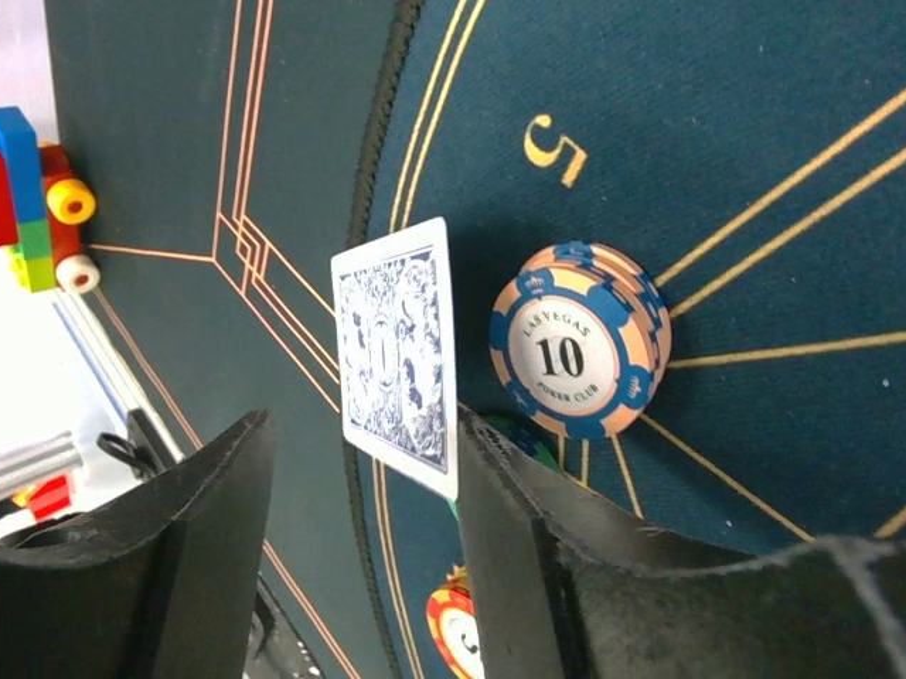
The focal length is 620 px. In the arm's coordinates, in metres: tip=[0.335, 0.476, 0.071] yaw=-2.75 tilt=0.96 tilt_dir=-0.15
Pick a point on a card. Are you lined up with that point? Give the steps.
Card: pixel (391, 283)
Spot straight below the gripper: (421, 428)
Offset right in the image ≈ -0.019 m
Offset up in the image ≈ 0.034 m
Image right, in the arm's axes = (cos(yaw), sin(yaw)) = (cos(-2.75), sin(-2.75)) = (-0.924, -0.382)
Image up, in the arm's axes = (-sin(yaw), cos(yaw)) = (0.382, -0.924)
Move = offset right · image right + offset up · image up = -0.019 · (-0.924, -0.382) + 0.034 · (0.382, -0.924) = (0.031, -0.024) m
New position = tip + move = (0.335, 0.476) + (0.031, -0.024) = (0.366, 0.452) m
Distance to move = √(0.031² + (-0.024)²) = 0.039 m
Lined up (within 0.02 m)? 0.039 ≥ 0.02, so no
